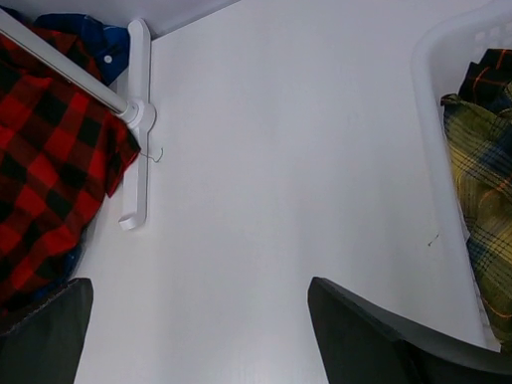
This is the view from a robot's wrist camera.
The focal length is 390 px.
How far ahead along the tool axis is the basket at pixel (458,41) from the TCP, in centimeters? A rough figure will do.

24 cm ahead.

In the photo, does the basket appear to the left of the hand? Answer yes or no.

no

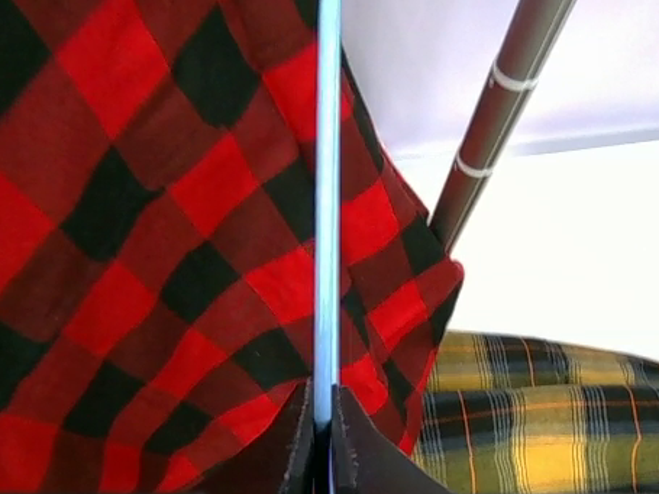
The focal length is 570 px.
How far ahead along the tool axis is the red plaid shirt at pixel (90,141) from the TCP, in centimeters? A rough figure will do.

10 cm ahead.

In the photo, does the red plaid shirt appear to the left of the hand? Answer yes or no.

yes

